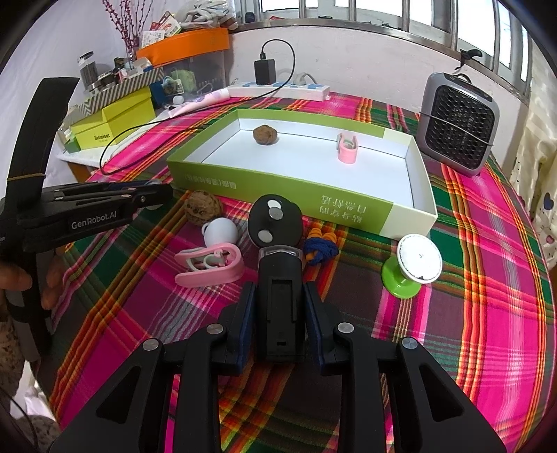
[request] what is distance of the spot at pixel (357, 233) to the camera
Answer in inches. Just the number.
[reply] 6.2
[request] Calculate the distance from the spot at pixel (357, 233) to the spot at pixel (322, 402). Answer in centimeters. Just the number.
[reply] 12.1
